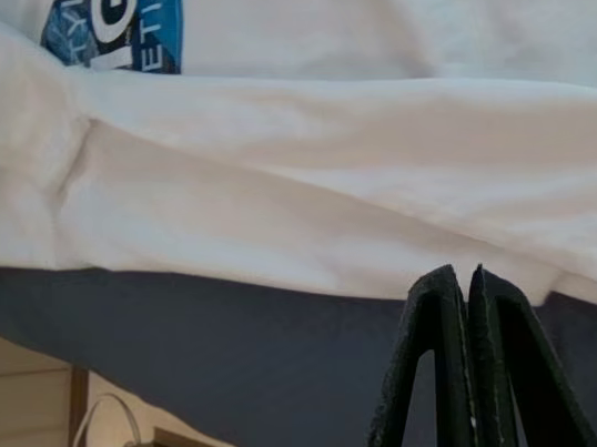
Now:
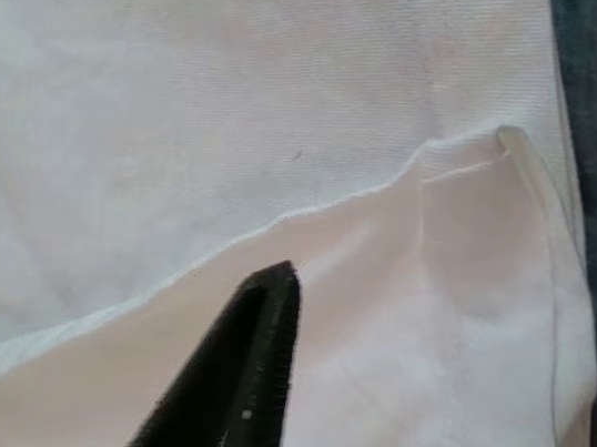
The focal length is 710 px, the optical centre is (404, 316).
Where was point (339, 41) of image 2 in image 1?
out of view
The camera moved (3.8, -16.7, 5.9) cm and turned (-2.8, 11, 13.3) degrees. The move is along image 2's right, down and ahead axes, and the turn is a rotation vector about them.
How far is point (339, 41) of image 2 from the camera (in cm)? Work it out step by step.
Match in image 1: out of view, so can't triangulate
Depth by eye ≈ 17.0 cm
